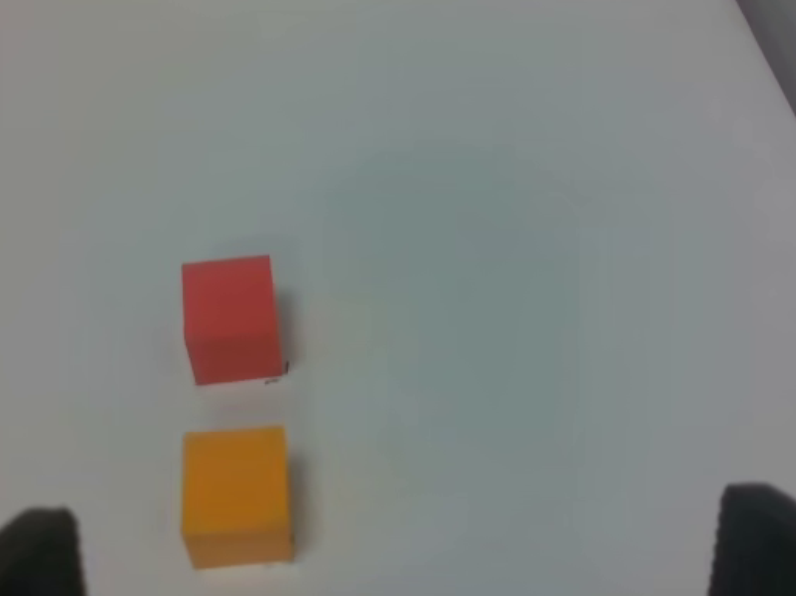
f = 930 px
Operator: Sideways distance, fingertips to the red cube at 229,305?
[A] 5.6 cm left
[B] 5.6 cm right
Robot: [A]
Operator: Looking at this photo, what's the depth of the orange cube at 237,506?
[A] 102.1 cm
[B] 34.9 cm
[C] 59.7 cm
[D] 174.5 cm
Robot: [B]
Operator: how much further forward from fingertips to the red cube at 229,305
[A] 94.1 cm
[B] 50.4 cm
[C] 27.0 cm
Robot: [C]
